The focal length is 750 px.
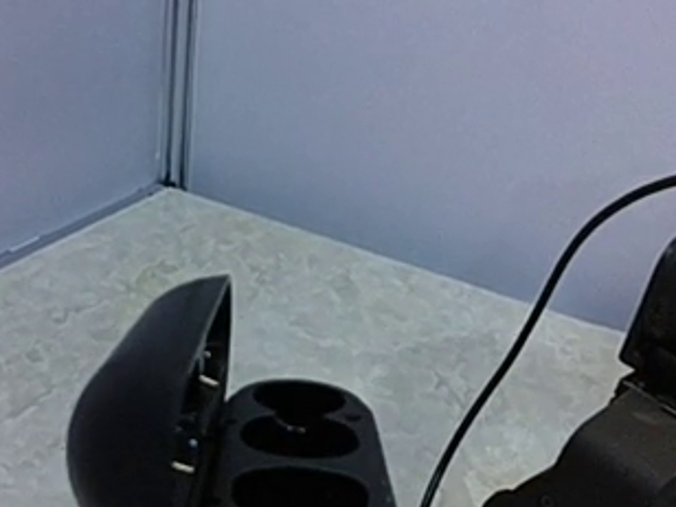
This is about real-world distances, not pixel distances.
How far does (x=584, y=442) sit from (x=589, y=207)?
63.5 cm

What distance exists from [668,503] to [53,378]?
506mm

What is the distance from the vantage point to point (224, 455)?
92 millimetres

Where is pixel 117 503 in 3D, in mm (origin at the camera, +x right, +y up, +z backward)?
(-27, -31, -85)

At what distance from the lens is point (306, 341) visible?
2.279 feet

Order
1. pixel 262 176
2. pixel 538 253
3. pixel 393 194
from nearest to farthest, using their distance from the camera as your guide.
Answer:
pixel 538 253, pixel 393 194, pixel 262 176

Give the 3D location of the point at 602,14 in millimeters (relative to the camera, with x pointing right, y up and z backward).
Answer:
(282, 248, -728)

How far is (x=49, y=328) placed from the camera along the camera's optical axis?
2.140 feet

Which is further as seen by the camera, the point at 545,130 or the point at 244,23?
the point at 244,23

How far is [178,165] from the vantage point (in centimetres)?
103.3

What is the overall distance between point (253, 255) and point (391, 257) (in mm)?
198

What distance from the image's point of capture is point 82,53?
0.80m

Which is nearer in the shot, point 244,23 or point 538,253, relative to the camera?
point 538,253

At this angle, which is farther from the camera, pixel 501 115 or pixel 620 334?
pixel 501 115

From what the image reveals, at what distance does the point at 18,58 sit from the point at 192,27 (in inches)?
11.48

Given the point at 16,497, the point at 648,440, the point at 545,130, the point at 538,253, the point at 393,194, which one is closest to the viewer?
the point at 648,440

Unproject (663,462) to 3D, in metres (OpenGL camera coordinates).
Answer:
(0.101, -0.065, -0.212)

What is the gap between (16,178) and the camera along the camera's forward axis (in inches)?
30.14

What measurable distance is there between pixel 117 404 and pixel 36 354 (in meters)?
0.58

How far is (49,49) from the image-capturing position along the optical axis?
753 millimetres

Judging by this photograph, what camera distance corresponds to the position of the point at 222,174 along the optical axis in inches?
40.11

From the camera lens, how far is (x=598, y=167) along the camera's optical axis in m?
0.79

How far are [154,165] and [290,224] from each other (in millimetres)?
208
